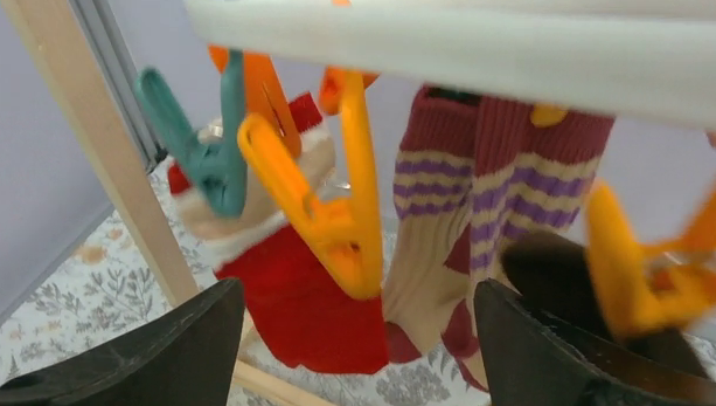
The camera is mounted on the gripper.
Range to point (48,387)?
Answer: around 7 cm
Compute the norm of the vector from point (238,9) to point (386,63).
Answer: around 4 cm
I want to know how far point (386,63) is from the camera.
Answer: around 9 cm
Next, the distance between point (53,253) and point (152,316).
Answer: around 18 cm
